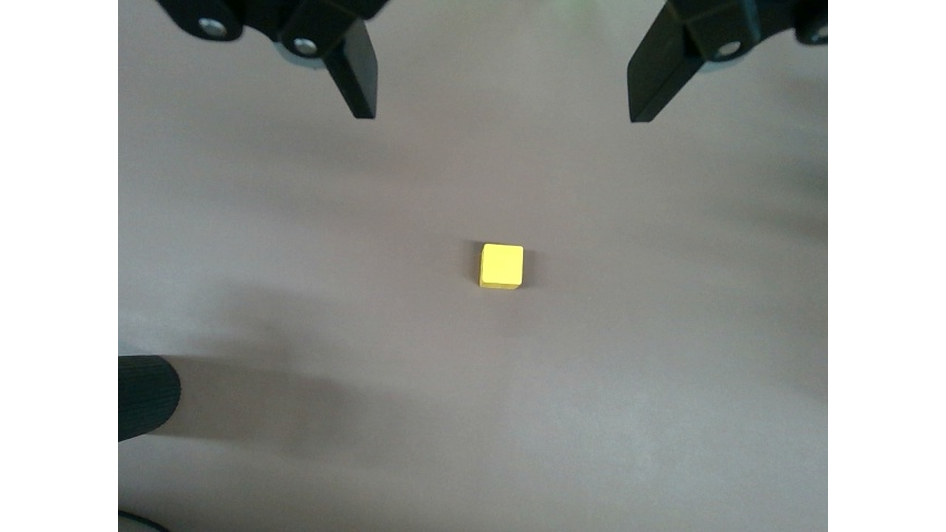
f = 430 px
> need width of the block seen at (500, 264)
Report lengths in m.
0.056
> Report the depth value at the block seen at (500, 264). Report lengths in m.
0.537
